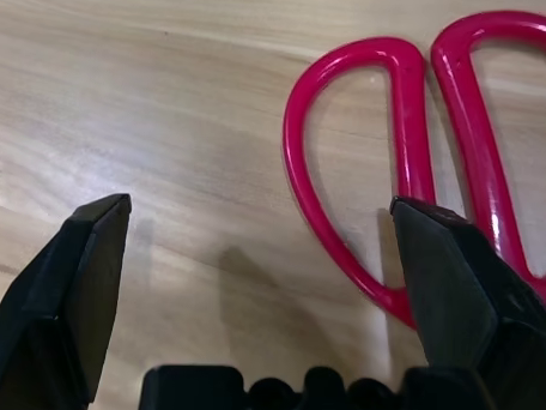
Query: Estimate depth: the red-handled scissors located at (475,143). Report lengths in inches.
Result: 5.2
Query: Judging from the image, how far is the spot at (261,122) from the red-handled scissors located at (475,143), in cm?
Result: 6.2
